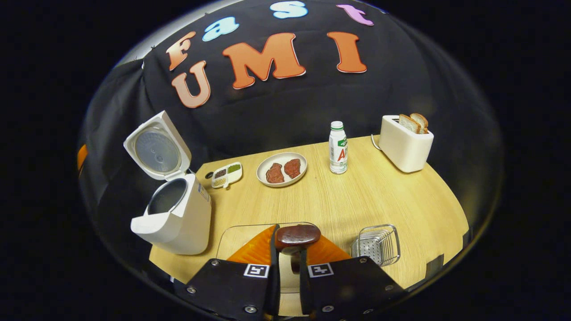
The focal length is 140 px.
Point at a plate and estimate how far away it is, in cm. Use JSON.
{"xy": [282, 157], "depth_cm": 65.6}
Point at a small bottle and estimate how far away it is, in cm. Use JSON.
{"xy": [337, 137], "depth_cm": 40.8}
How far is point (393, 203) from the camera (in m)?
0.305
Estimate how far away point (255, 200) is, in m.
0.477
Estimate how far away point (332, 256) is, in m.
0.080
